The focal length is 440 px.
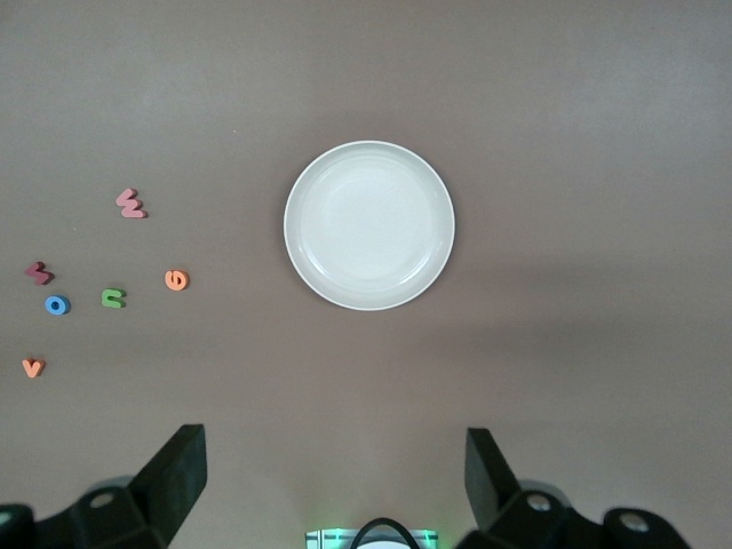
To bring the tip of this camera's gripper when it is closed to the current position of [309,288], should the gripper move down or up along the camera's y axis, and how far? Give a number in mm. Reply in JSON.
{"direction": "up", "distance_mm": 44}

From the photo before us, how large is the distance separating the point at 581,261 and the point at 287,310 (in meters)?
0.38

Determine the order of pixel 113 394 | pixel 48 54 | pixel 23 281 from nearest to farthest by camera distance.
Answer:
1. pixel 48 54
2. pixel 23 281
3. pixel 113 394

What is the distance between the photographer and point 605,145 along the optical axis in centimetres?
51.7

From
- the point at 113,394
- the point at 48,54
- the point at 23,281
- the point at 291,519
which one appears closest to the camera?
the point at 48,54

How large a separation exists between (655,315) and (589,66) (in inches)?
12.66

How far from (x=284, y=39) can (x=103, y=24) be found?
0.20m

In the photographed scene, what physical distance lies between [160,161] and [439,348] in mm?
414

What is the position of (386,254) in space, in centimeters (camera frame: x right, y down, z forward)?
(2.1, -2.7, 54.5)

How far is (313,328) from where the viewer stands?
0.57 metres

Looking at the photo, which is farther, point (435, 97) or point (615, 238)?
point (615, 238)

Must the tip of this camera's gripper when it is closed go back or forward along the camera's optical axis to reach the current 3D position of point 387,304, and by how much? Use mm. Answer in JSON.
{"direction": "forward", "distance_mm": 379}

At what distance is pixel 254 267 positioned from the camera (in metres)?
0.55

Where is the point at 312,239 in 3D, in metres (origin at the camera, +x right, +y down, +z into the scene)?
(-0.068, -0.044, 0.536)

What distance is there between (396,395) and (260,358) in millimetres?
188

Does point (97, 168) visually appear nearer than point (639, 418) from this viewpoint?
Yes

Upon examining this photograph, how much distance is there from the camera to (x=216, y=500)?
64.3 cm

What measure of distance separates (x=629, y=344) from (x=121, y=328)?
667 millimetres

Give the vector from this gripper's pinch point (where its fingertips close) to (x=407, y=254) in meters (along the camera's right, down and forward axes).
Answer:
(0.058, -0.087, 0.381)

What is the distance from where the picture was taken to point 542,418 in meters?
0.61

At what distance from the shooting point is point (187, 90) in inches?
19.67

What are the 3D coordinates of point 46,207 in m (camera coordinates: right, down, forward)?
(-0.391, -0.083, 0.531)

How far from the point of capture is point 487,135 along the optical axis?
0.51 m

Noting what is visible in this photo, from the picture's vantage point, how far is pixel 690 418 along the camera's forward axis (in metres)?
0.61

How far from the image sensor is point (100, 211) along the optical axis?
0.53m

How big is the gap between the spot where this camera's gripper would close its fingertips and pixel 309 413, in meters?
0.47
